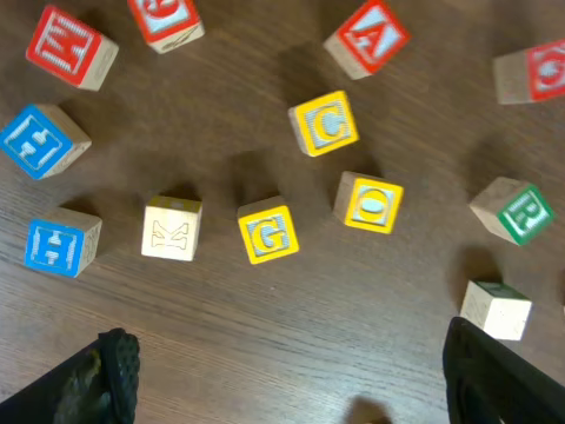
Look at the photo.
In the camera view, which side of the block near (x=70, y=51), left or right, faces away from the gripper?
left
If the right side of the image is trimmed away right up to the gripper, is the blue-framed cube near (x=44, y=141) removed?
no
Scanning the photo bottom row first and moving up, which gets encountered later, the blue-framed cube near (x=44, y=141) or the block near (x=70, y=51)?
the block
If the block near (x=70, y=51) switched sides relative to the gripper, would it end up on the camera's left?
no
